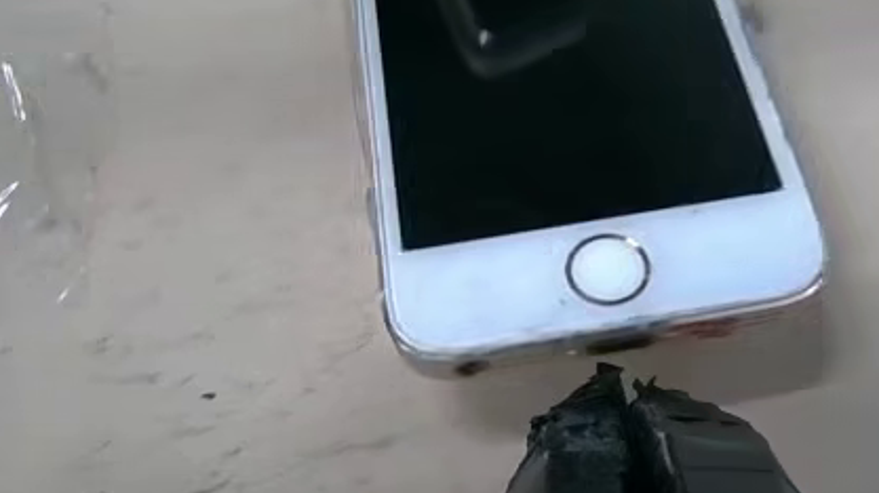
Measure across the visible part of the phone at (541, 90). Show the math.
Real size: about 5.8 cm
Edges: (360, 118), (756, 59)
Size in pixels = sqrt((756 - 360)^2 + (118 - 59)^2) = 400 px
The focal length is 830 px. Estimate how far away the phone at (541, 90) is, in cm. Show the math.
Distance = focal length * real size / size in pixels = 830 * 5.8 / 400 = 12.0 cm
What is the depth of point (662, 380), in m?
0.110
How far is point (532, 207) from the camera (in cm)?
11.1
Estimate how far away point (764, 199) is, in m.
0.111
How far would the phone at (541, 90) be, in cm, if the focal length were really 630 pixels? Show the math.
Distance = focal length * real size / size in pixels = 630 * 5.8 / 400 = 9.1 cm
